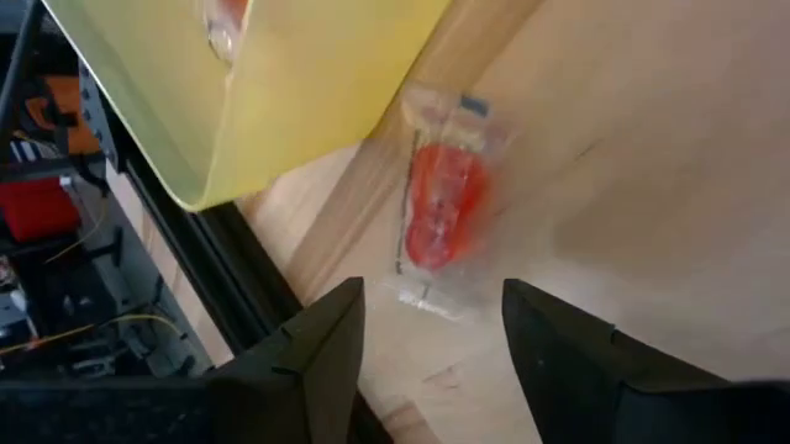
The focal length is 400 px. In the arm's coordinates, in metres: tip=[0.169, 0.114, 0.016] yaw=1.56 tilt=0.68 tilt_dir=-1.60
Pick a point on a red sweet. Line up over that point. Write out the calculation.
Red sweet: pixel (441, 222)
Spot straight below the gripper: (488, 259)
Error right in the image ≈ -0.014 m
Error up in the image ≈ 0.012 m
Image right, in the arm's axes = (cos(yaw), sin(yaw)) = (cos(1.56), sin(1.56)) = (0.011, 1.000)
Image up, in the arm's axes = (-sin(yaw), cos(yaw)) = (-1.000, 0.011)
Move = error right × image right + error up × image up = -0.014 × (0.011, 1.000) + 0.012 × (-1.000, 0.011) = (-0.012, -0.014) m
Goal = tip + move = (0.169, 0.114) + (-0.012, -0.014) = (0.157, 0.100) m
Length of the move = √((-0.012)² + (-0.014)²) = 0.018 m
Lined up already (within 0.02 m)? 0.018 < 0.02, so yes
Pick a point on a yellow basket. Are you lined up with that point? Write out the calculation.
Yellow basket: pixel (290, 85)
Spot straight below the gripper: (488, 259)
Error right in the image ≈ -0.029 m
Error up in the image ≈ 0.055 m
Image right, in the arm's axes = (cos(yaw), sin(yaw)) = (cos(1.56), sin(1.56)) = (0.011, 1.000)
Image up, in the arm's axes = (-sin(yaw), cos(yaw)) = (-1.000, 0.011)
Move = error right × image right + error up × image up = -0.029 × (0.011, 1.000) + 0.055 × (-1.000, 0.011) = (-0.055, -0.028) m
Goal = tip + move = (0.169, 0.114) + (-0.055, -0.028) = (0.114, 0.086) m
Length of the move = √((-0.055)² + (-0.028)²) = 0.062 m
Lined up (within 0.02 m)? 0.062 ≥ 0.02, so no
